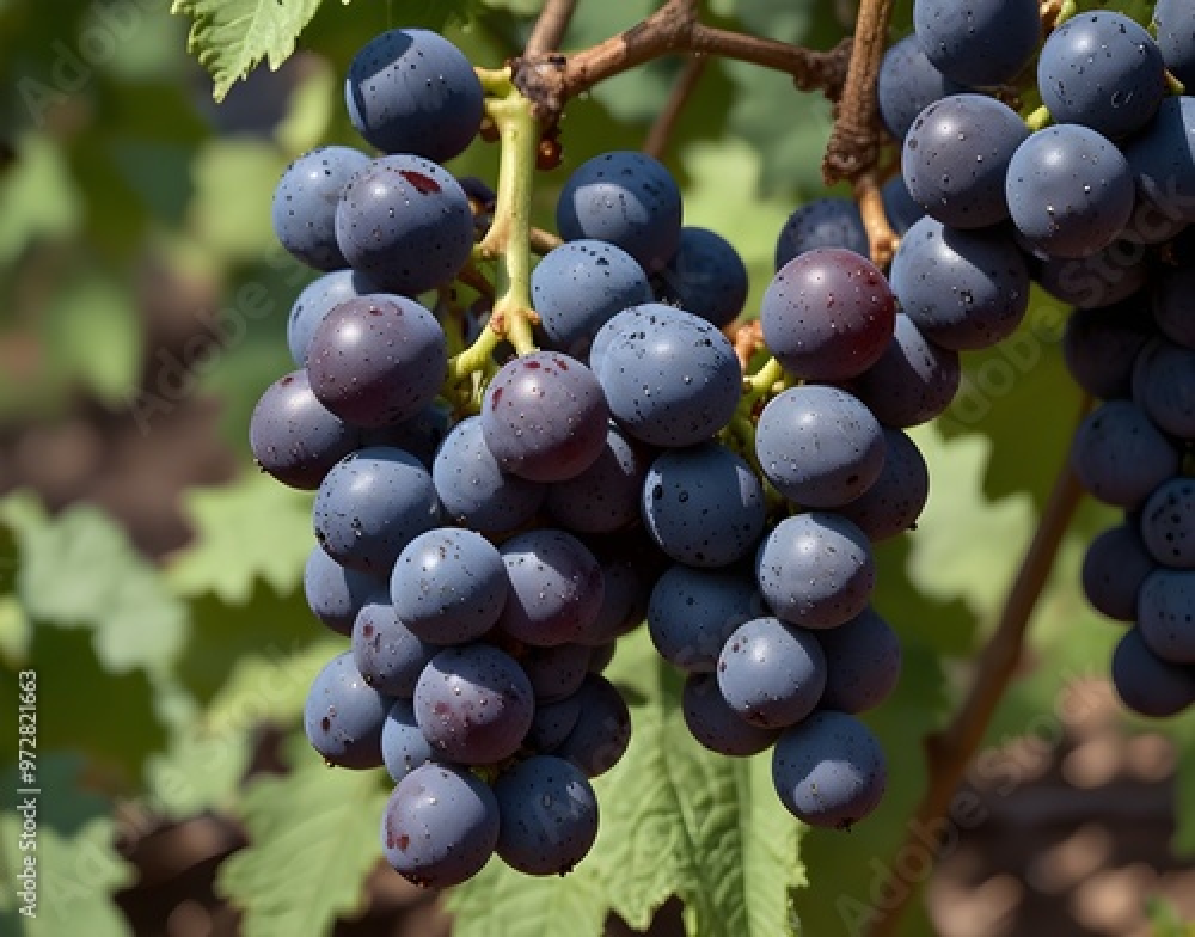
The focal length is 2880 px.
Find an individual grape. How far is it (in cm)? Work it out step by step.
Position in the image: (668, 374)
Opposite edges: (603, 326), (727, 421)
Size in pixels = sqrt((727 - 603)^2 + (421 - 326)^2) = 156 px
Actual size: about 2.1 cm
Depth = focal length * actual size / size in pixels = 2880 * 2.1 / 156 = 38.8 cm
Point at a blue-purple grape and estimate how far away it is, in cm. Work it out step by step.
Position in the image: (405, 223)
Opposite edges: (364, 168), (448, 283)
Size in pixels = sqrt((448 - 364)^2 + (283 - 168)^2) = 142 px
Actual size: about 1.9 cm
Depth = focal length * actual size / size in pixels = 2880 * 1.9 / 142 = 38.5 cm
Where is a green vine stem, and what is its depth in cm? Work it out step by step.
Position in the image: (507, 228)
Opposite edges: (486, 369), (510, 72)
Size in pixels = sqrt((510 - 486)^2 + (369 - 72)^2) = 298 px
Actual size: about 4.1 cm
Depth = focal length * actual size / size in pixels = 2880 * 4.1 / 298 = 39.6 cm
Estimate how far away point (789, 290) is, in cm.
38.6
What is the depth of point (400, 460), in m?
0.382
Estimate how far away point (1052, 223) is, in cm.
38.2
